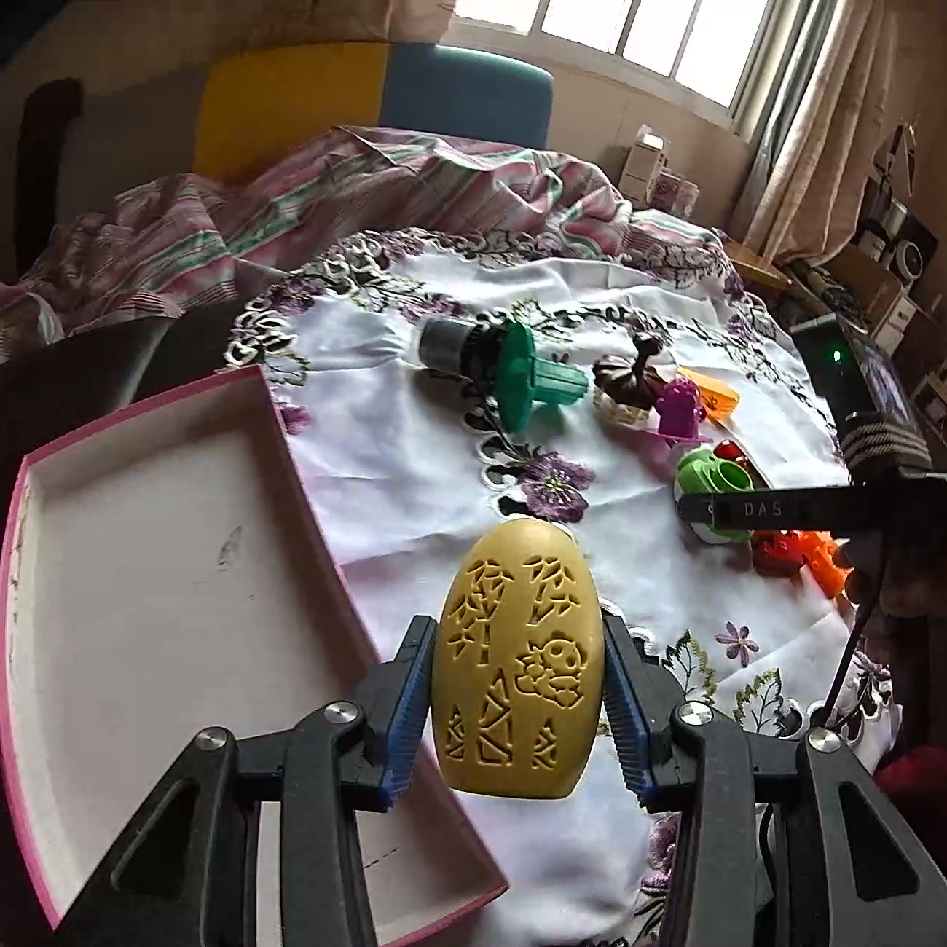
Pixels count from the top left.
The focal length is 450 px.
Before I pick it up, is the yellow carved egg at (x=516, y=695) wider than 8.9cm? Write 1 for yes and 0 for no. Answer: 0
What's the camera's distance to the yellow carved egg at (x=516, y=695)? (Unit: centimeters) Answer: about 9.2cm
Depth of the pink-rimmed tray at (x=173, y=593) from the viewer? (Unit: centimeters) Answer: about 16.5cm
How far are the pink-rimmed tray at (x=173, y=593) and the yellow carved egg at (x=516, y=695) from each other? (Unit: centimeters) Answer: about 17.9cm
